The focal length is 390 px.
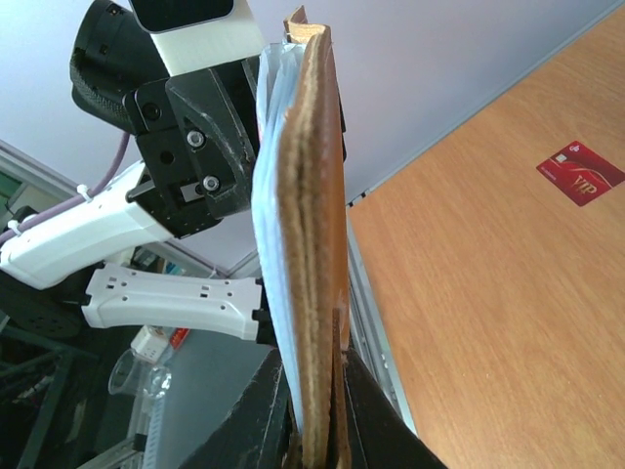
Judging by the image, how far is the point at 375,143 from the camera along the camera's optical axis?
700mm

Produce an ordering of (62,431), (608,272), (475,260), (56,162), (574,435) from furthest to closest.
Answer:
(62,431) → (56,162) → (475,260) → (608,272) → (574,435)

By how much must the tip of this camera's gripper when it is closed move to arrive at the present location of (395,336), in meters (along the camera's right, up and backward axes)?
(0.110, -0.101, -0.397)

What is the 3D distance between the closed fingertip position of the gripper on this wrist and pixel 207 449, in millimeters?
44

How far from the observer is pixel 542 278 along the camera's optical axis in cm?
40.6

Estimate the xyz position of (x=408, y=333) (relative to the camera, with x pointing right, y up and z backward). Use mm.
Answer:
(124, -128, -482)

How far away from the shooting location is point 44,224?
1.165 feet

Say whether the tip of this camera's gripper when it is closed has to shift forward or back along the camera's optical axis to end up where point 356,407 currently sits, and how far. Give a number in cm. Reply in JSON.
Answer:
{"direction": "back", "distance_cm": 3.1}

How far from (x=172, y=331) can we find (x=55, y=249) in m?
0.585

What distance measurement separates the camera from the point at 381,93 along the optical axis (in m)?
0.639

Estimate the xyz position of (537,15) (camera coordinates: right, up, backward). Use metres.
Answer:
(0.350, 0.332, -0.583)

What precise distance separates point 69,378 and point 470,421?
12.919ft

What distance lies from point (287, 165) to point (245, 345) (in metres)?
0.672

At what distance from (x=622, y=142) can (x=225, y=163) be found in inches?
18.25

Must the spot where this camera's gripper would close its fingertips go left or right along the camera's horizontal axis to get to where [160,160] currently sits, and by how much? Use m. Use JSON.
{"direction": "left", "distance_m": 0.076}

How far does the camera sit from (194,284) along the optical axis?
17.69 inches

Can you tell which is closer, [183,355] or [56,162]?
[56,162]

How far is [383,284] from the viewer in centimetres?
55.1

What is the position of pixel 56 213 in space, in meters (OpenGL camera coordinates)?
(-0.237, 0.017, -0.356)

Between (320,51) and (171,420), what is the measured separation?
2.632 ft

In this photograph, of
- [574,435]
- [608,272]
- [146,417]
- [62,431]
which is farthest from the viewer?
[62,431]

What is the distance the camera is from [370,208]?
657 mm

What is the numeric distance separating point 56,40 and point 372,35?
45.5 cm

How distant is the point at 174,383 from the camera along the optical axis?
0.782 meters

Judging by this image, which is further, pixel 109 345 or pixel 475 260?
pixel 109 345

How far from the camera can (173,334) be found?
2.863ft
